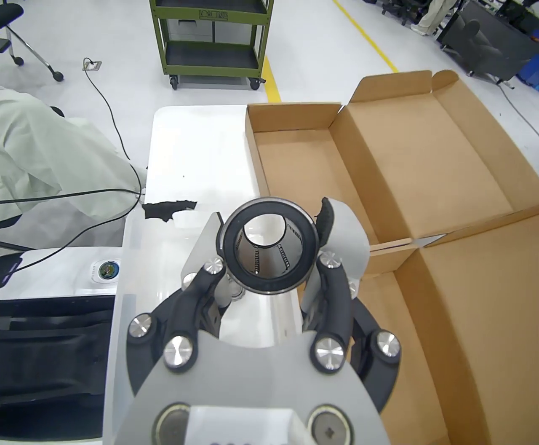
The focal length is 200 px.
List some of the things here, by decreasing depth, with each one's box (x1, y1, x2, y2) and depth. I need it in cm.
black office chair: [382, 0, 431, 26], 251.5 cm
green utility cart: [150, 0, 274, 90], 127.0 cm
open cardboard box: [246, 71, 539, 445], 31.8 cm
black tape piece: [142, 200, 197, 222], 25.6 cm

